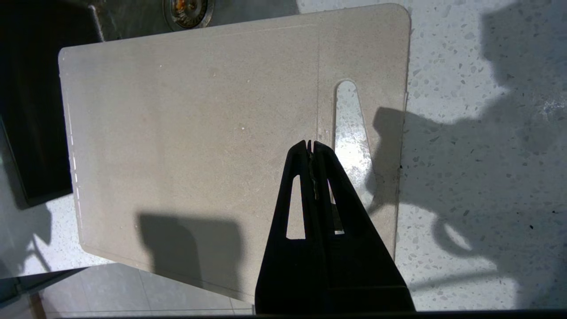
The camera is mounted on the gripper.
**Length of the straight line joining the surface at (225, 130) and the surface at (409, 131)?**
14.5 cm

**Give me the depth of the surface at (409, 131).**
19.0 cm

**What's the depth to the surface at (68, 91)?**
32.7 cm

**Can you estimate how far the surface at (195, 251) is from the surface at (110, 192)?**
12.6 cm

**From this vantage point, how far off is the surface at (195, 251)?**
28.4 cm

